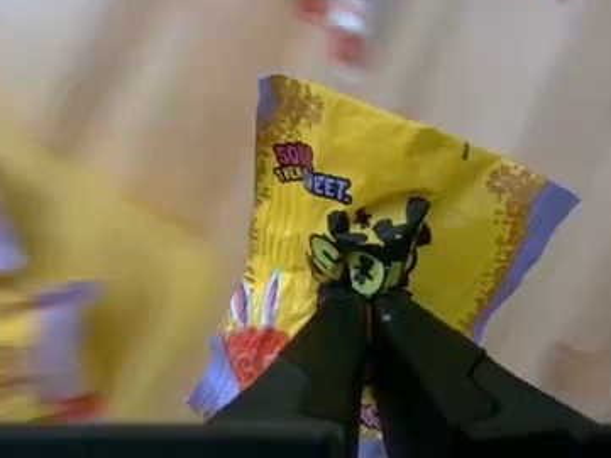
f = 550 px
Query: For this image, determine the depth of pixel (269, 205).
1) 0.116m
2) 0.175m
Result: 1)
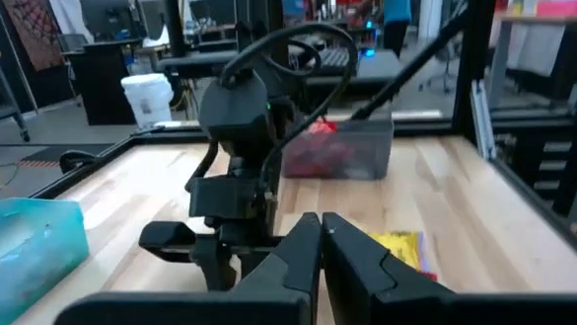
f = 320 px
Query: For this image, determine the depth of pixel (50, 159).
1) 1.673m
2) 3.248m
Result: 2)
